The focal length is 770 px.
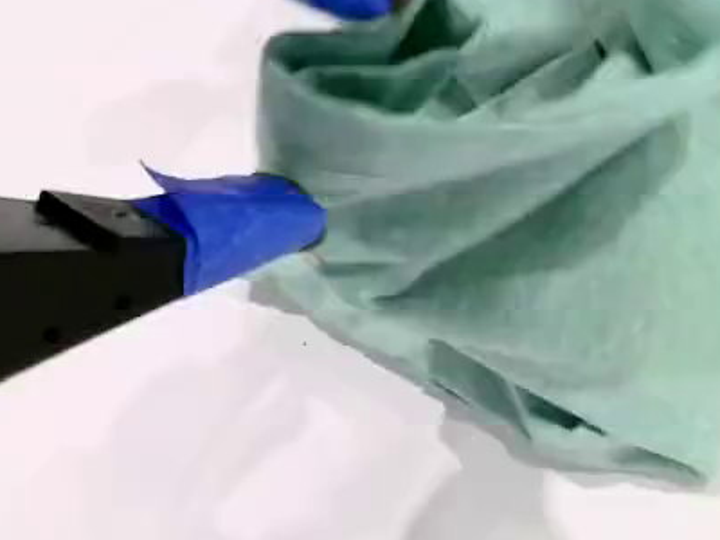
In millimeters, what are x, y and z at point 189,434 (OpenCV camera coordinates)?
(-49, 52, 230)

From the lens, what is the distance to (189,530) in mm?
225

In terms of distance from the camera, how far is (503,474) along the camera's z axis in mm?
172

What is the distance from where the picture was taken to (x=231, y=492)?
0.717 ft

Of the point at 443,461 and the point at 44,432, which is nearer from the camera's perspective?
the point at 443,461

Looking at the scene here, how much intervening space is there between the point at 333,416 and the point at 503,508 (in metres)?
0.051

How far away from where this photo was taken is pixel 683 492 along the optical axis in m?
0.150

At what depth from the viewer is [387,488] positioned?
190 millimetres

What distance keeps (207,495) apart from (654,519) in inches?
4.82

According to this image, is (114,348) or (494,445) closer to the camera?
(494,445)

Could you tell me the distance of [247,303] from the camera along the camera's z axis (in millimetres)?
226

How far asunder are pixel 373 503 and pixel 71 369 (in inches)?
4.94

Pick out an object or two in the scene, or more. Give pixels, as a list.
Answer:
- tshirt (612, 180)

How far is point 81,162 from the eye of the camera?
0.896 ft

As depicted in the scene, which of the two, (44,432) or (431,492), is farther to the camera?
(44,432)

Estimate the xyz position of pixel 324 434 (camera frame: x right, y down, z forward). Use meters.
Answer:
(-0.009, 0.047, 0.203)

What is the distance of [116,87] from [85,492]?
0.146 meters

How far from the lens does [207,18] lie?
24.7 centimetres
